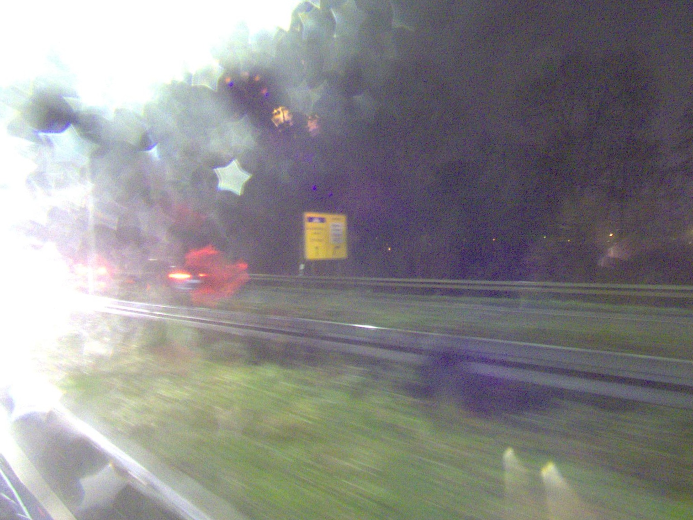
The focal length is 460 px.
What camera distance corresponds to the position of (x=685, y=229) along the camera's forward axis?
1519cm

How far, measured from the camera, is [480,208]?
4488 centimetres

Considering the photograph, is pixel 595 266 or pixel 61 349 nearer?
pixel 61 349

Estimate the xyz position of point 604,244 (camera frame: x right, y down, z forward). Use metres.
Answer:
(9.47, -0.55, 16.22)

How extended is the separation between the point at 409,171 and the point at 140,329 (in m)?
33.4

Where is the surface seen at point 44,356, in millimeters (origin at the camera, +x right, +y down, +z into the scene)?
(-4482, 1393, 7040)

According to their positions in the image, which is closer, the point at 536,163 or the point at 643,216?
the point at 643,216

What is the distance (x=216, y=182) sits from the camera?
207 feet

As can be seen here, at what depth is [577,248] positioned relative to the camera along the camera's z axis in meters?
16.9

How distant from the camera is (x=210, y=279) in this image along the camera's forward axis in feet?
55.3

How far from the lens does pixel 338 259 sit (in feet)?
75.9

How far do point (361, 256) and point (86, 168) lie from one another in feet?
50.9

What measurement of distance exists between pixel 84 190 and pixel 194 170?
199 ft

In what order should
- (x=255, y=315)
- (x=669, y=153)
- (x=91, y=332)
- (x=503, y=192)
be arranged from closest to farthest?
(x=255, y=315)
(x=91, y=332)
(x=669, y=153)
(x=503, y=192)

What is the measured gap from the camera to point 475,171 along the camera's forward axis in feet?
156

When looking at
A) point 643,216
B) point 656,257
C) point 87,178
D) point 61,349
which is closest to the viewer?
point 61,349

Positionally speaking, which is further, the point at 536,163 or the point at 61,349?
the point at 536,163

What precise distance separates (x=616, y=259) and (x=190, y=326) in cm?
1570

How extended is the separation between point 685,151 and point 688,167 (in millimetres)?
1968

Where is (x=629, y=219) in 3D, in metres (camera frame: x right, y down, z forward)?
(10.10, -1.40, 15.70)

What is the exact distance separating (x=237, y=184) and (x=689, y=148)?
53474 millimetres

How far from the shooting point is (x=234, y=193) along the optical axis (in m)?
66.3

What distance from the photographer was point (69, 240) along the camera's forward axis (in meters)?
64.3
